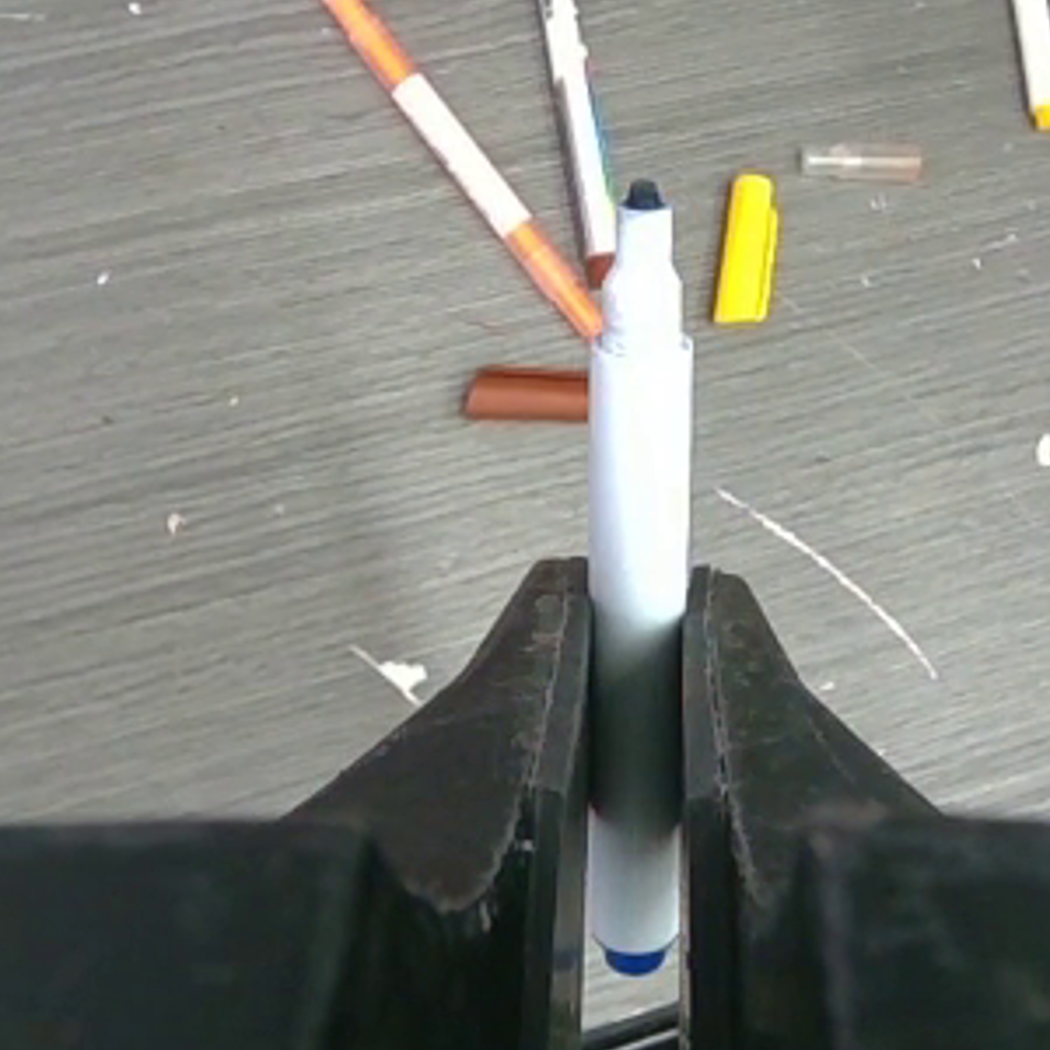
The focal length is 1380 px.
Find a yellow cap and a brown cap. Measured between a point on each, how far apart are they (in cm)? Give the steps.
Yellow cap: at (750, 239), depth ~ 37.2 cm
Brown cap: at (509, 397), depth ~ 35.5 cm
Gap in the image plane ~ 7.7 cm
Depth gap = 37.2 - 35.5 = 1.7 cm
Distance = sqrt(gap in the image plane**2 + depth gap**2) = sqrt(7.7**2 + 1.7**2) = 7.9 cm
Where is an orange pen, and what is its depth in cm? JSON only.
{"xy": [421, 103], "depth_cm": 36.2}
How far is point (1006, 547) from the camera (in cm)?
38.5
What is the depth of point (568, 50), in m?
0.37
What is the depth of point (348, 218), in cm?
36.2
